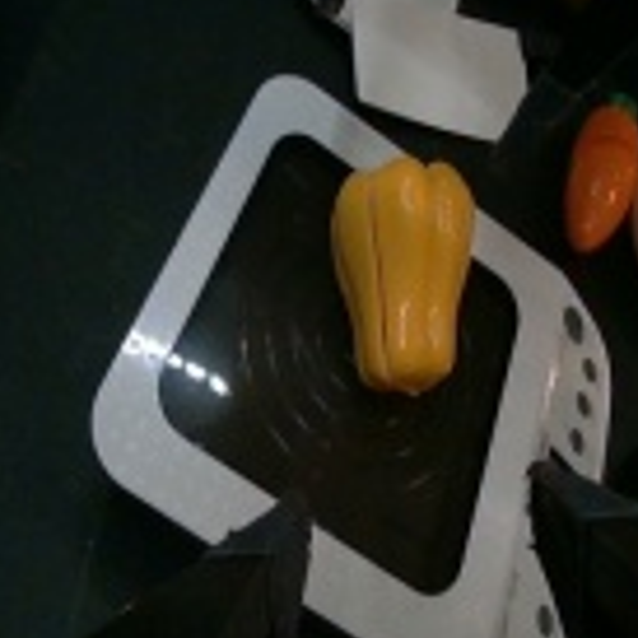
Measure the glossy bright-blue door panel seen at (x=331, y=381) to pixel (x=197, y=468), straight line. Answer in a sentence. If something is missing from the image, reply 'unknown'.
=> unknown
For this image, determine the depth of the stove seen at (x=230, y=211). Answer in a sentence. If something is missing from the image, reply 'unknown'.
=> The stove seen at (x=230, y=211) sits about 0.270 m away.
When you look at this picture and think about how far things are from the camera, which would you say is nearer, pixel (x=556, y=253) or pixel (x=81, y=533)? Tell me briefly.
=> Looks like pixel (x=81, y=533).
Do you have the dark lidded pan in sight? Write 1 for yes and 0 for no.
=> 0
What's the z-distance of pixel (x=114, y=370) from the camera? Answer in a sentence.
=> That's 0.238 m.
